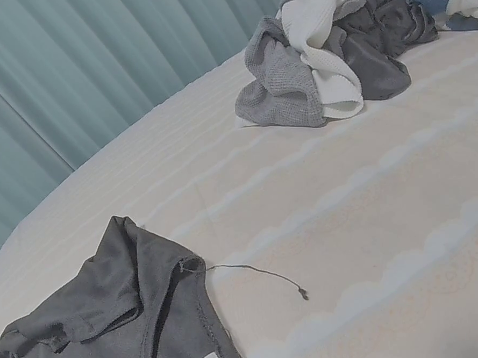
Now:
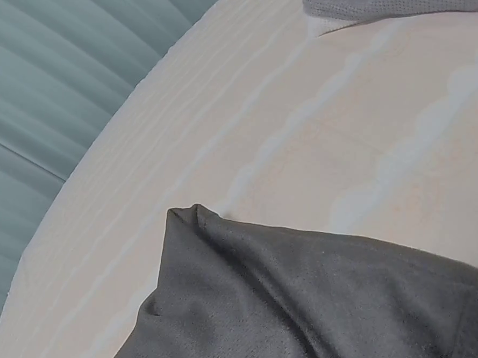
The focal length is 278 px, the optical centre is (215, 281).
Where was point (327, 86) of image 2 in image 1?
[213, 166]
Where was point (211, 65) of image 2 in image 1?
[191, 120]
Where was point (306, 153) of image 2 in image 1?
[182, 202]
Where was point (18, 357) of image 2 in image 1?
out of view
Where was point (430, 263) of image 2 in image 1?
[178, 251]
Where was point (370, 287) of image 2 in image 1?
[158, 257]
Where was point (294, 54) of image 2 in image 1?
[220, 137]
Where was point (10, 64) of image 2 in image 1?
[51, 53]
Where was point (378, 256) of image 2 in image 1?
[166, 247]
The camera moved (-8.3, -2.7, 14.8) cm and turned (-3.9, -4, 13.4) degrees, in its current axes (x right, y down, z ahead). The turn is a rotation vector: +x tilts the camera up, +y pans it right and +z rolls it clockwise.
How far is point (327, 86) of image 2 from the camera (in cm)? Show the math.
Same point in image 1: (213, 166)
Lens distortion: too large to triangulate
Depth by eye: about 14.4 cm
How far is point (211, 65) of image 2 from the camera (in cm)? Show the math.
Same point in image 1: (191, 120)
Lens distortion: too large to triangulate
Depth by eye: about 33.0 cm
